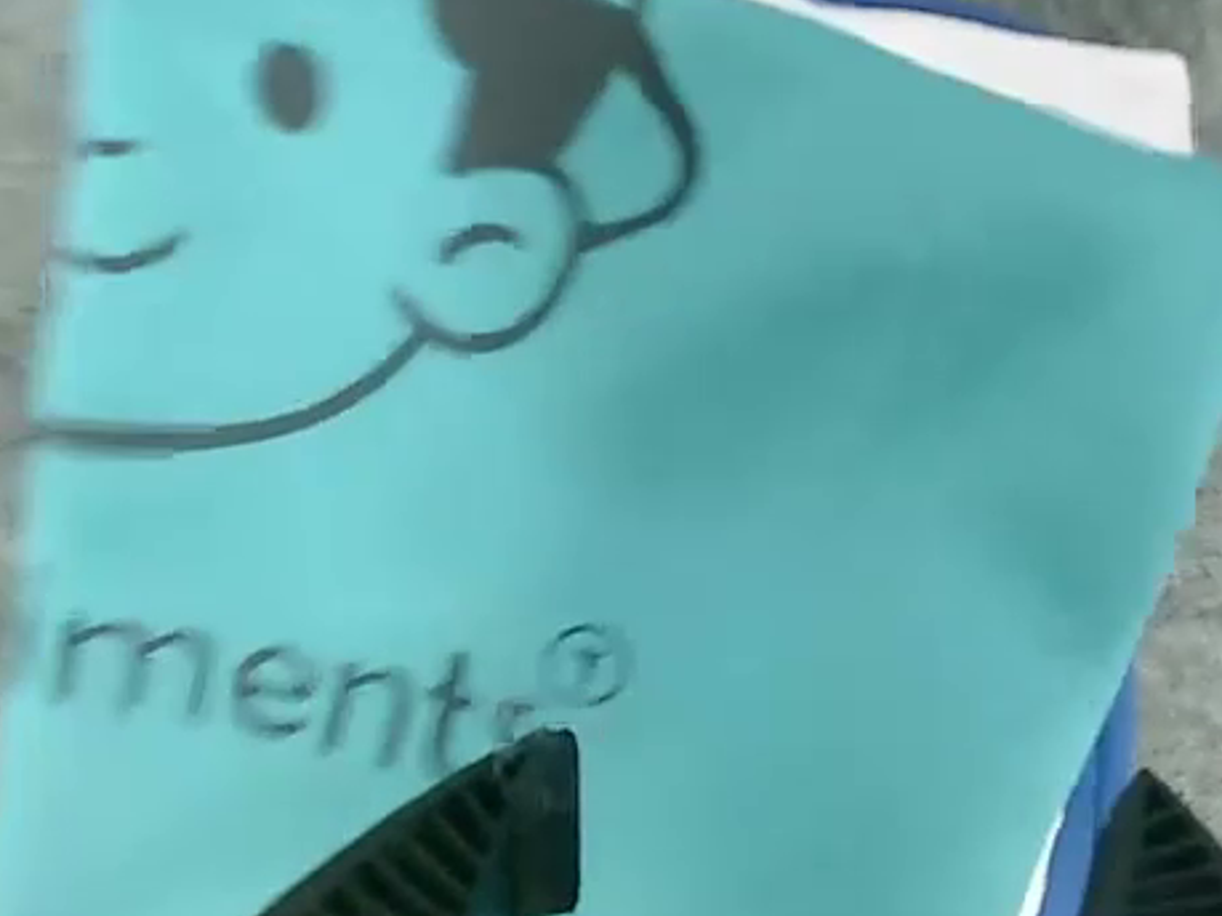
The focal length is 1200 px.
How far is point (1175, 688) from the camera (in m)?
0.22
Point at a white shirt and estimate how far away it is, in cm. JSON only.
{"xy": [1092, 81], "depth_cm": 16.5}
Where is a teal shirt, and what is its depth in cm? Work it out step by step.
Position in the image: (592, 467)
Edge pixels: (22, 500), (1141, 627)
Size in the image = sqrt((1141 - 22)^2 + (627 - 500)^2) = 1126 px
Actual size: about 14.5 cm
Depth = focal length * actual size / size in the image = 1200 * 14.5 / 1126 = 15.5 cm
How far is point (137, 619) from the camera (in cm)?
16.5
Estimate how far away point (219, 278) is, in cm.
16.0
